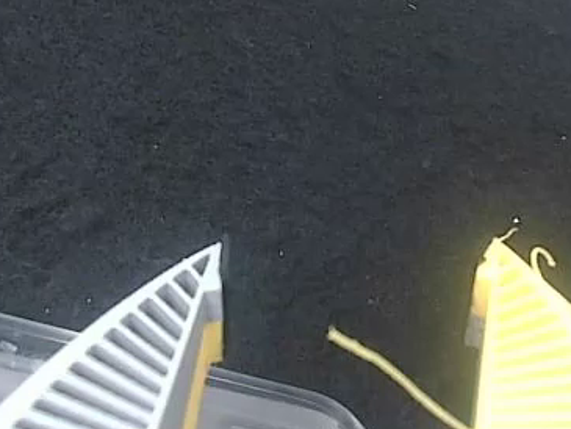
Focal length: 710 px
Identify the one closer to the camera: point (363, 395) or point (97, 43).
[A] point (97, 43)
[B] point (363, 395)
B
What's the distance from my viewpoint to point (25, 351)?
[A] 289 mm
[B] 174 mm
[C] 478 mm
B
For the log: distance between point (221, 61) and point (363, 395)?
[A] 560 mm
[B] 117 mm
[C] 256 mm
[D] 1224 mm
B
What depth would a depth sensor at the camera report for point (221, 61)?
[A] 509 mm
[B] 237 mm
B
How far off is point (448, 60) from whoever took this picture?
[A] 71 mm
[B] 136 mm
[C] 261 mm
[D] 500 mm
C
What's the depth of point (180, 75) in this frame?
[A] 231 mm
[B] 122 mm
A
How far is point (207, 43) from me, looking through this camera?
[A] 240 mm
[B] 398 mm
A
